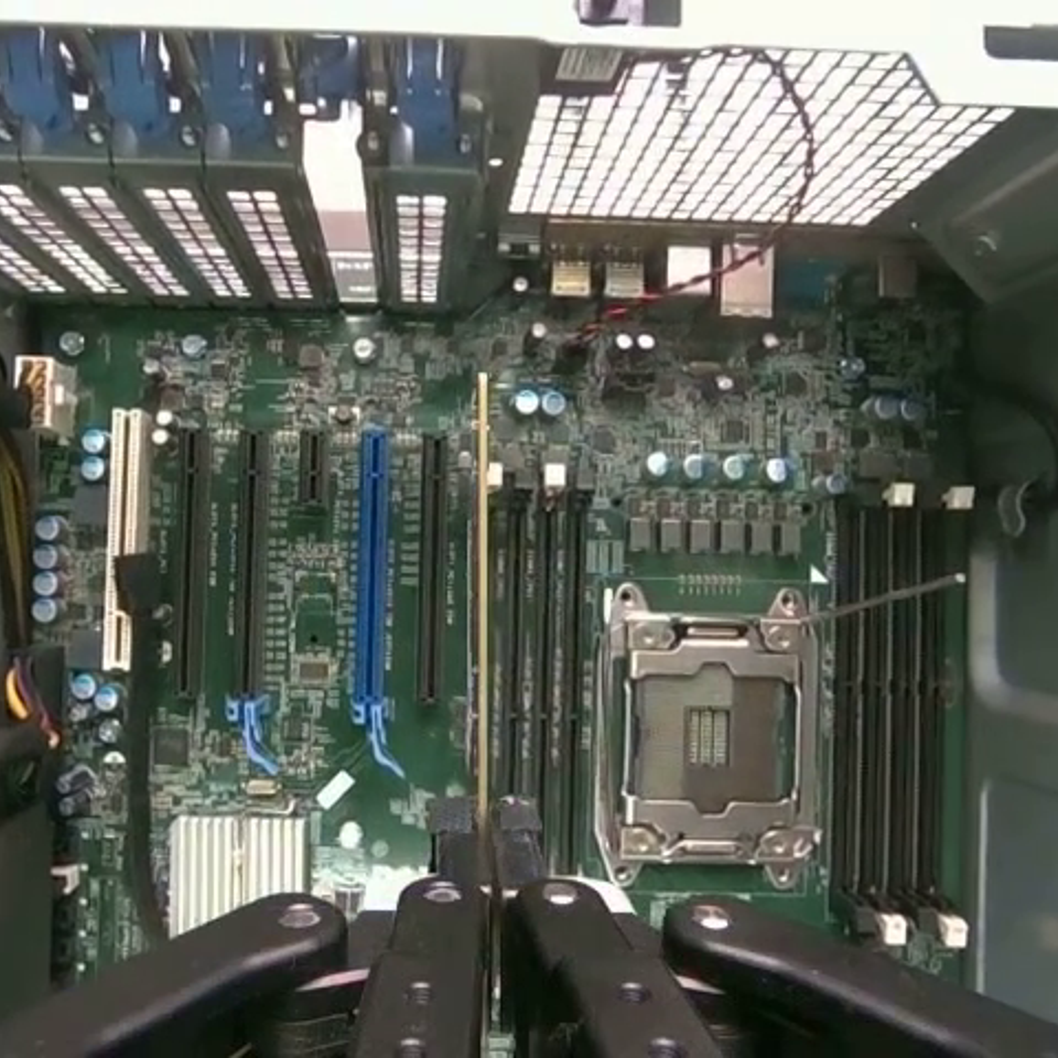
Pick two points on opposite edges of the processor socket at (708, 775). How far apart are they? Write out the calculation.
True size ≈ 8.3 cm
Edges: (708, 616), (708, 862)
Apparent size = 862 − 616 = 246 px
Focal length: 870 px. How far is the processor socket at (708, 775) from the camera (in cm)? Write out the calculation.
Distance = focal length × true size ÷ apparent size = 870 × 8.3 ÷ 246 = 29.4 cm
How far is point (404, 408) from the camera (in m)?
0.299
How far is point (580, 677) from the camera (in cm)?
29.4
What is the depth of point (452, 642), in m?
0.296
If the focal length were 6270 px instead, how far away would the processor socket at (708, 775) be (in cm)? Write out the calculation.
Distance = focal length × true size ÷ apparent size = 6270 × 8.3 ÷ 246 = 211.5 cm
